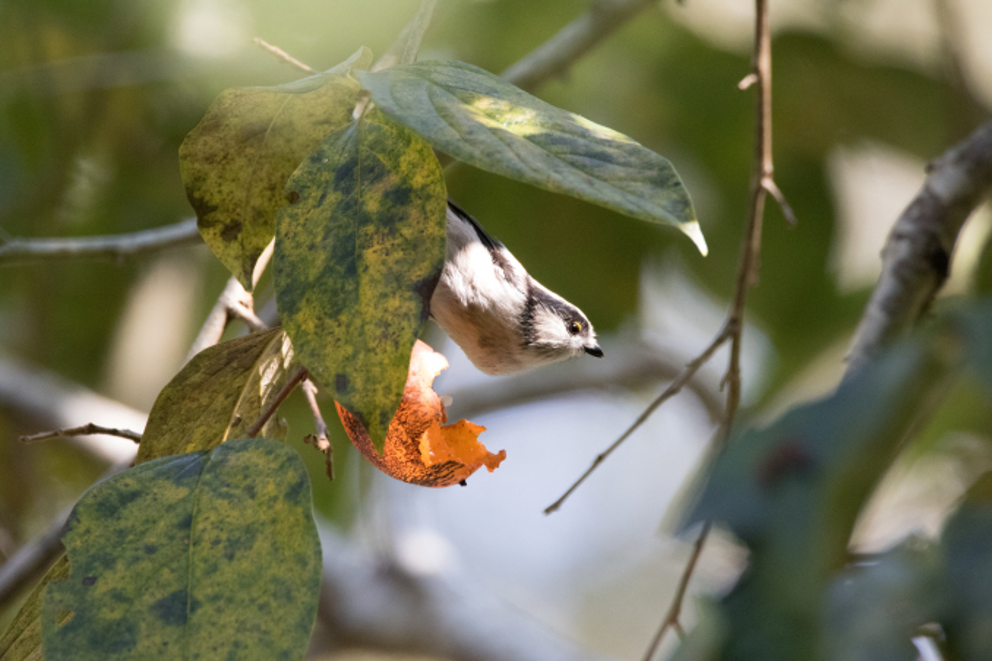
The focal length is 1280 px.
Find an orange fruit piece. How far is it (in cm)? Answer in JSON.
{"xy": [425, 433], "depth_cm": 30.7}
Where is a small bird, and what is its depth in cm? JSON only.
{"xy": [502, 306], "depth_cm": 32.7}
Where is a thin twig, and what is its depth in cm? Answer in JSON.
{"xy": [647, 413], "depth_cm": 36.8}
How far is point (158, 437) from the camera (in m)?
0.286
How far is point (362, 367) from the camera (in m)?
0.240
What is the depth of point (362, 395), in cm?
24.0
